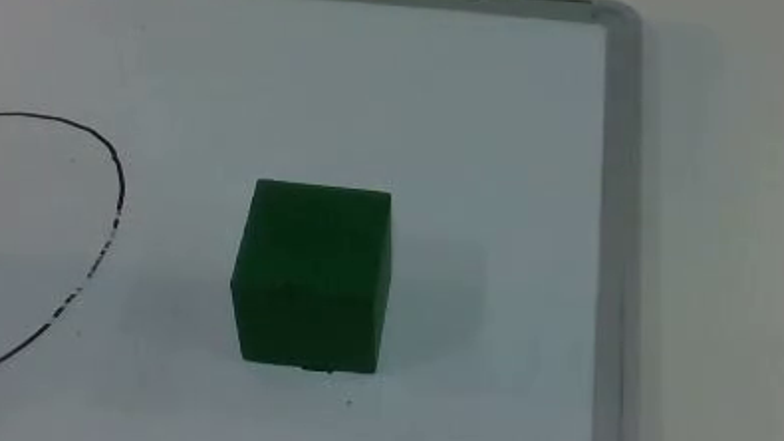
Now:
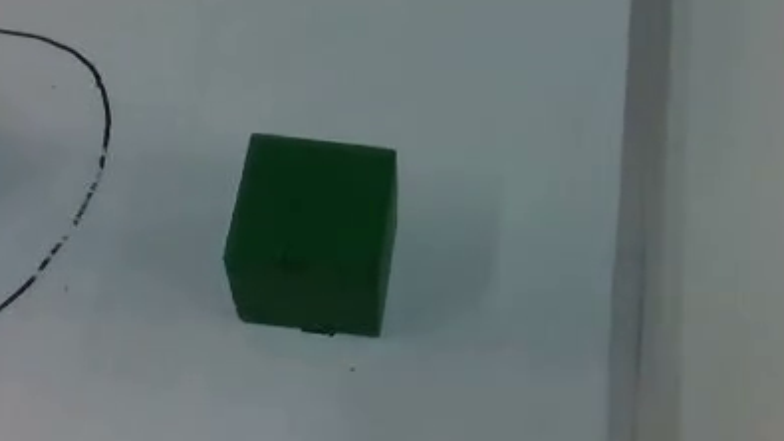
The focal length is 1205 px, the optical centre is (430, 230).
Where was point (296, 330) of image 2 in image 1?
[297, 368]
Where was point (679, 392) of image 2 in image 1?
[660, 422]
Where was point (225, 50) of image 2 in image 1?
[232, 129]
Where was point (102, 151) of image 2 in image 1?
[116, 215]
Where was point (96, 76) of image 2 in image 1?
[112, 151]
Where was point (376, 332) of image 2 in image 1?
[372, 370]
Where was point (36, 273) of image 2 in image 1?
[51, 320]
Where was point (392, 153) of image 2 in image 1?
[387, 197]
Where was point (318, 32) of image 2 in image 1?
[318, 114]
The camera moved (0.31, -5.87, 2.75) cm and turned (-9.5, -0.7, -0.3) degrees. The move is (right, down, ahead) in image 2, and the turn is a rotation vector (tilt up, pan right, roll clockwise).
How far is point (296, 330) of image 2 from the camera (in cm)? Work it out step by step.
Match in image 1: (297, 368)
Lens distortion: small
With the camera's turn undone = (297, 368) rotated by (9.5, 0.7, 0.3) degrees = (312, 167)
Parallax in y = 167 - 330 = -163 px
Pixels from centre = 167 - 230 = -63 px
Depth = (focal length * move down - pixels from centre * move ahead) / parallax = (1205 * (-5.87) - (-63) * 2.75) / (-163) = (-7073.35 - (-173.25)) / (-163) = -6900.1 / (-163) = 42.3 cm
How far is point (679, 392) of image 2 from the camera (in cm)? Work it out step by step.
Match in image 1: (660, 422)
Lens distortion: small
With the camera's turn undone = (660, 422) rotated by (9.5, 0.7, 0.3) degrees = (672, 222)
Parallax in y = 222 - 392 = -170 px
Pixels from centre = 222 - 230 = -8 px
Depth = (focal length * move down - pixels from centre * move ahead) / parallax = (1205 * (-5.87) - (-8) * 2.75) / (-170) = (-7073.35 - (-22)) / (-170) = -7051.35 / (-170) = 41.5 cm
